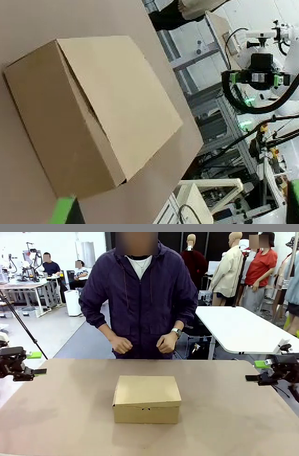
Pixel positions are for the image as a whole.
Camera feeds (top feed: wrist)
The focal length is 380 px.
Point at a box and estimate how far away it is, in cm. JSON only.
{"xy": [95, 109], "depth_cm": 41.9}
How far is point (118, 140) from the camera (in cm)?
43.8
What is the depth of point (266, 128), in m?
3.170
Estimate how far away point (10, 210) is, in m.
0.351
